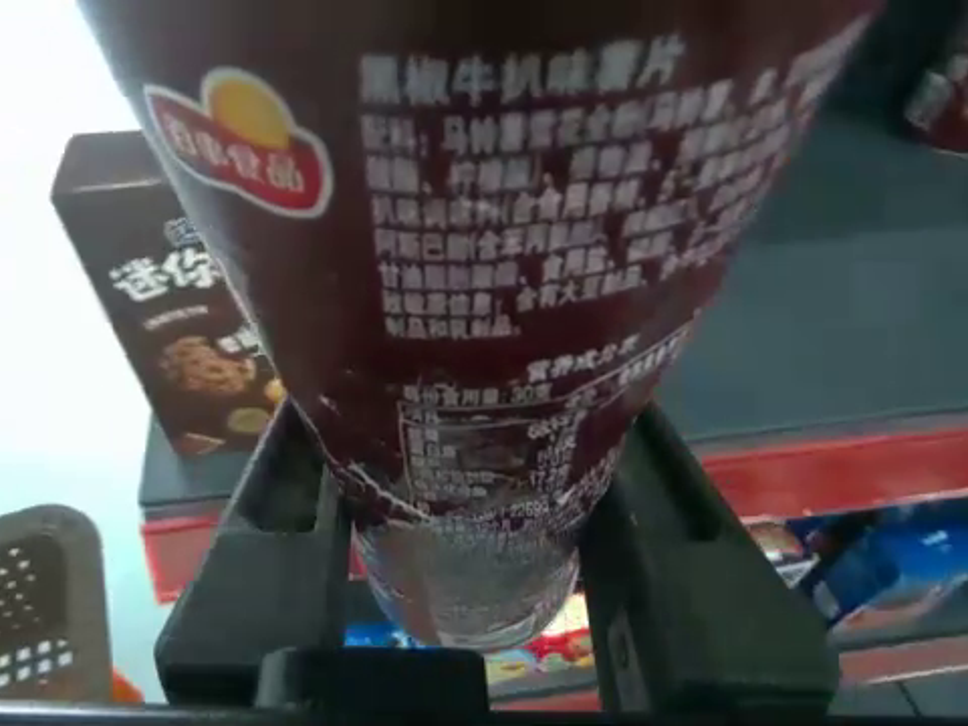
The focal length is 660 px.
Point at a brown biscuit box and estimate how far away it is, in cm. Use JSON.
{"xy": [182, 329], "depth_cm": 25.2}
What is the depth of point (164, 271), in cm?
23.2
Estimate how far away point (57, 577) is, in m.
0.351
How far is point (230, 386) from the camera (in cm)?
27.7
